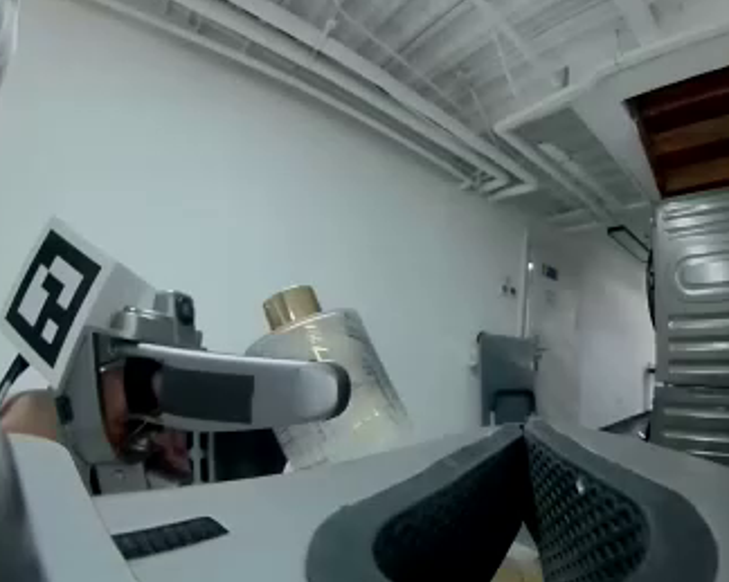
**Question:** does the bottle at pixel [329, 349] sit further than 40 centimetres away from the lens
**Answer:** no

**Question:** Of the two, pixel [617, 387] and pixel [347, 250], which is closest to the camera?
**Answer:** pixel [347, 250]

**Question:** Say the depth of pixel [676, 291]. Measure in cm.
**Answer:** 93.9 centimetres

